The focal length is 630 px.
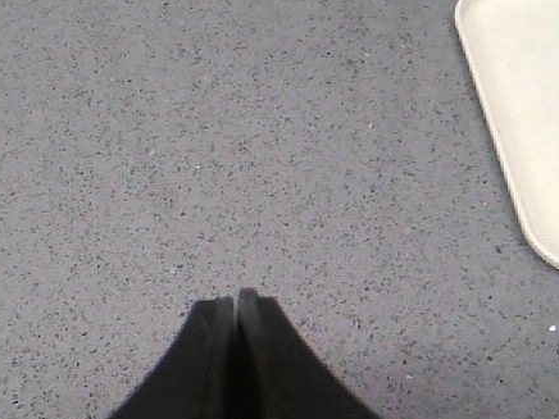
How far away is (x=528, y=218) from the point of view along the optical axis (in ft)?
1.177

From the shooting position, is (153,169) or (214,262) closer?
(214,262)

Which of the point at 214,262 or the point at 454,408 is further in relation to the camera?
the point at 214,262

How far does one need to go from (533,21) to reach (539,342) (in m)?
0.219

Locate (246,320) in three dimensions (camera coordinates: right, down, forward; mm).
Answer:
(-6, 20, 111)

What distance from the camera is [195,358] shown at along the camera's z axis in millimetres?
94

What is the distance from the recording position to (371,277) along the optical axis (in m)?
0.354

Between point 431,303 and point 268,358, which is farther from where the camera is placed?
point 431,303

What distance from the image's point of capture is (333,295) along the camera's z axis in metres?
0.350

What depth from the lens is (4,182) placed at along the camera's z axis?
415 millimetres

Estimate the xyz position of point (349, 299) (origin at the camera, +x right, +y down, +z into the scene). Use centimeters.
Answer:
(3.8, 4.9, 34.9)

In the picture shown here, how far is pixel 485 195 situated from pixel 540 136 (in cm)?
5.2

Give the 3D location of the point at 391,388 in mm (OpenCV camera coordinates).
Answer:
(56, 90, 323)

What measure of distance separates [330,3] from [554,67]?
0.158 m

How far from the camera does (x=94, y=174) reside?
0.410m

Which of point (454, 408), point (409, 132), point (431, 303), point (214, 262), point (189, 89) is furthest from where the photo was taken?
point (189, 89)

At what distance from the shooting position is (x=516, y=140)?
0.385m

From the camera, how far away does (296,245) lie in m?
0.368

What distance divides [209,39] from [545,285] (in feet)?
0.910

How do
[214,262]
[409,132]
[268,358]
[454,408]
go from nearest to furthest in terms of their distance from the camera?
[268,358] → [454,408] → [214,262] → [409,132]

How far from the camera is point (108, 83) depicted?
0.449 meters

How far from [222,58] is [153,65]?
0.052 metres

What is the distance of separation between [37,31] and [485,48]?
1.094 ft
